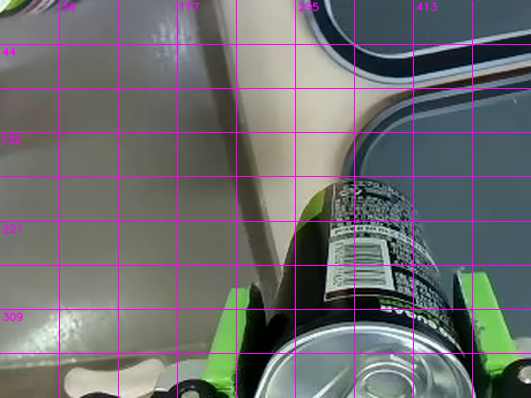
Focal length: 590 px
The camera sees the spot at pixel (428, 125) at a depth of 0.360 m.
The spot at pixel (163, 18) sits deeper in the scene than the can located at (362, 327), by 0.210 m.
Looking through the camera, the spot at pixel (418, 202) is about 0.380 m away.
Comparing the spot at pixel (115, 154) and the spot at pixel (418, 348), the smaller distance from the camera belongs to the spot at pixel (418, 348).
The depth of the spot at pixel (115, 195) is 0.377 m.
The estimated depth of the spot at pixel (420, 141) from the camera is 0.364 m.
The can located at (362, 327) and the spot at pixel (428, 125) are 0.260 m apart.
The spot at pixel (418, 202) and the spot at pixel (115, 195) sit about 0.199 m from each other.
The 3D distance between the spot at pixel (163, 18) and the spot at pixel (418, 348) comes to 0.272 m.
